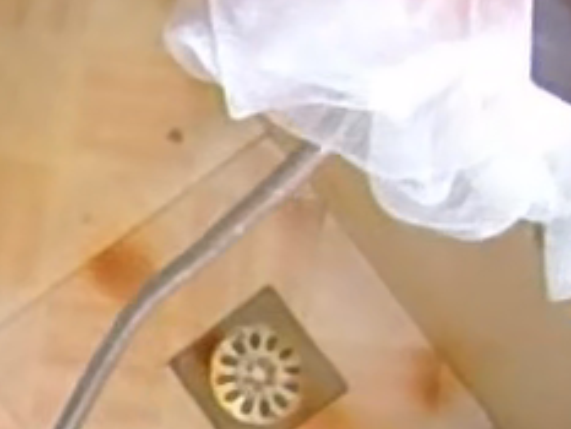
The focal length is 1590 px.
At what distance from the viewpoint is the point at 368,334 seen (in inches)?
49.62

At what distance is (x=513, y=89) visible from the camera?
0.396m

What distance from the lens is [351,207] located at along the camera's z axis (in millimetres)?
1271

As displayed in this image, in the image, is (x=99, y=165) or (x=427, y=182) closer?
(x=427, y=182)

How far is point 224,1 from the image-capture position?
0.406 meters

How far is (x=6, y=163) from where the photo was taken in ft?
4.134

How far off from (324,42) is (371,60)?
0.012 metres

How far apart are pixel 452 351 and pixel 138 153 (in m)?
0.292

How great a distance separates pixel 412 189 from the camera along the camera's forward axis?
0.466 m

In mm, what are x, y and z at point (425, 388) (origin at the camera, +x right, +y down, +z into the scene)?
(108, 135, 1252)

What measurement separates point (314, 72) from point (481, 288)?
2.727 feet

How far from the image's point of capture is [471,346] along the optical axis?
1240 mm

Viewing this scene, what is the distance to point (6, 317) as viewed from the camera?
1.222 meters

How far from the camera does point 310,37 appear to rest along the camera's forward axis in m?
0.397

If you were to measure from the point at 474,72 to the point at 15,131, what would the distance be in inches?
35.81

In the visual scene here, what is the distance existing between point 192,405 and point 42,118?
0.842 ft

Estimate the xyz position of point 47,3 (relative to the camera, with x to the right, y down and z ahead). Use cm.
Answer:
(-19.1, -16.9, 126.4)

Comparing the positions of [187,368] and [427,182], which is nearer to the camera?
[427,182]

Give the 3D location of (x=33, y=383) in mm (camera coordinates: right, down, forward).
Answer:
(-193, 129, 1211)

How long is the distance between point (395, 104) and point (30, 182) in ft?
2.848
